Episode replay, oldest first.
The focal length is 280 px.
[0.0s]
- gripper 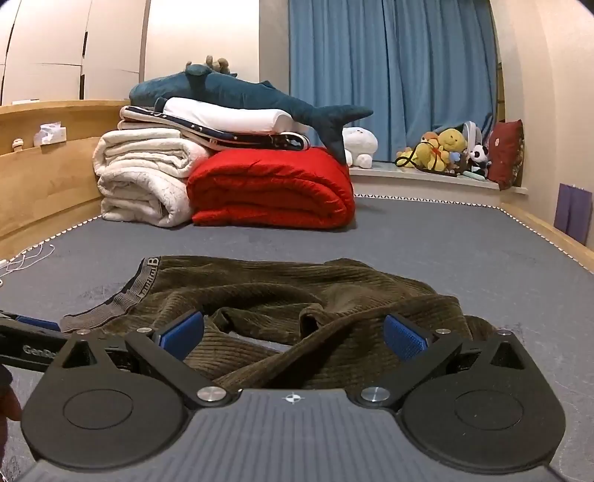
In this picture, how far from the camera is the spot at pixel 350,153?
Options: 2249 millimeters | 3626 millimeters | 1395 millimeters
1395 millimeters
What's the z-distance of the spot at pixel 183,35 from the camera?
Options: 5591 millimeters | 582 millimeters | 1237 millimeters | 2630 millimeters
1237 millimeters
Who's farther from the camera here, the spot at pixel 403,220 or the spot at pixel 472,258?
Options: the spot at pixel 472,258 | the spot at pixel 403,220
the spot at pixel 403,220
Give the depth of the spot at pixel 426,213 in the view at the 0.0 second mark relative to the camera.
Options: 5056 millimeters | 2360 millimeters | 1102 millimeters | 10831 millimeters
1102 millimeters
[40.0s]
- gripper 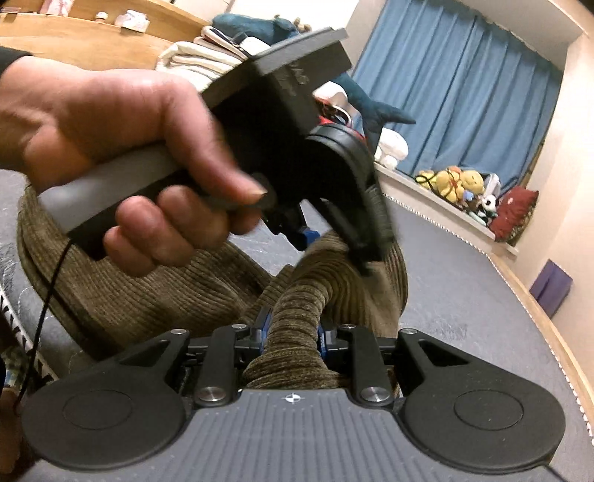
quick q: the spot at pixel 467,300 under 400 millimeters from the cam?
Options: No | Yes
No
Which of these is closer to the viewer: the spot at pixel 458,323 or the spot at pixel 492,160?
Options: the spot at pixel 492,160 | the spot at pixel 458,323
the spot at pixel 458,323
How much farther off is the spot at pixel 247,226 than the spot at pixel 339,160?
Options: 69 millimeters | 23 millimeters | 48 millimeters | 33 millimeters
23 millimeters
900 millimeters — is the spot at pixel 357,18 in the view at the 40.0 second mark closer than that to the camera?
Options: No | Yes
No
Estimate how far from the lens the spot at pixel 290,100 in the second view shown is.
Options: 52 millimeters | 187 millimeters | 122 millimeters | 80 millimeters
122 millimeters
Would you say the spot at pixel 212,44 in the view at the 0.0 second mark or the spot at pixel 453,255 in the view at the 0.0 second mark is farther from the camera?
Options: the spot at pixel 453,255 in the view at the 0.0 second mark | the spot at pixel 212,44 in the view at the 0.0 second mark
the spot at pixel 212,44 in the view at the 0.0 second mark
